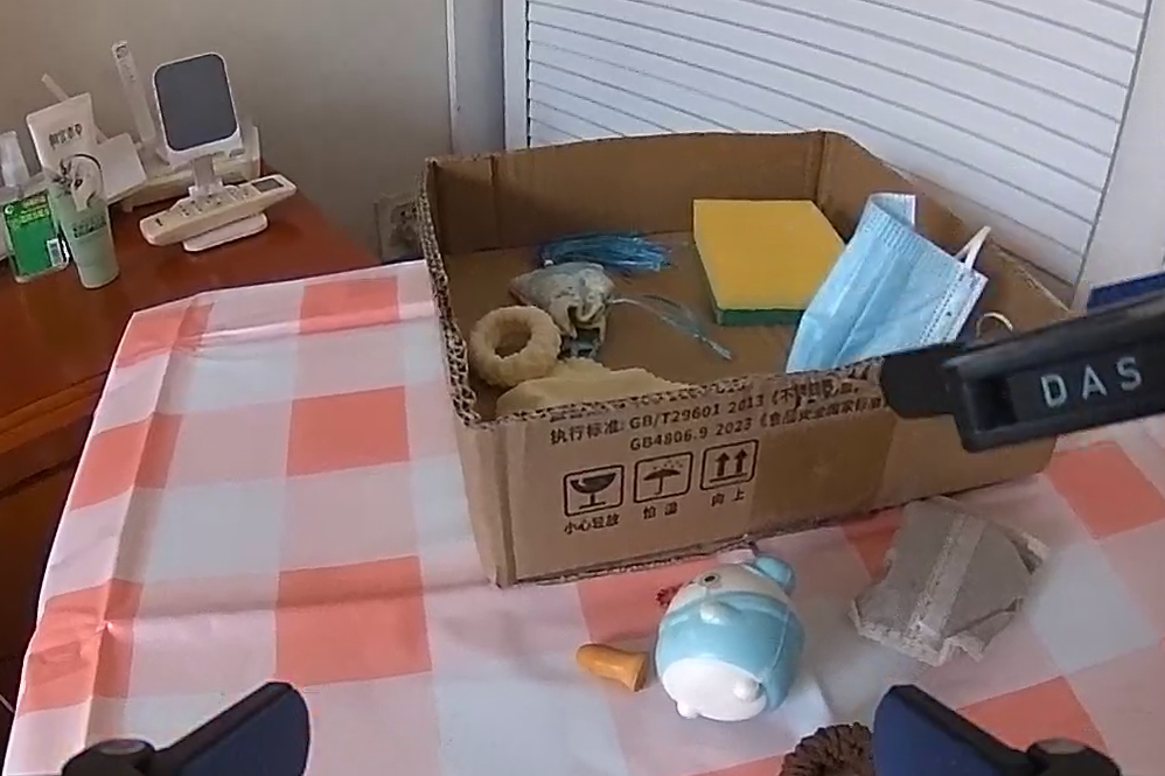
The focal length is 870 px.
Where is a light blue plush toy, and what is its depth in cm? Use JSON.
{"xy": [727, 648], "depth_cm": 24.4}
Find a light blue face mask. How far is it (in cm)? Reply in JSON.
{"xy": [895, 289], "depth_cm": 33.4}
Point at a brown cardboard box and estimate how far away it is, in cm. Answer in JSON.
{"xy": [753, 453], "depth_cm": 29.2}
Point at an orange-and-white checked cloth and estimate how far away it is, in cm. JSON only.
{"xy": [266, 500], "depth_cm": 34.0}
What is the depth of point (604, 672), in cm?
27.7
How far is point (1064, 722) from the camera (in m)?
0.262
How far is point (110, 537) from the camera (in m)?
0.318
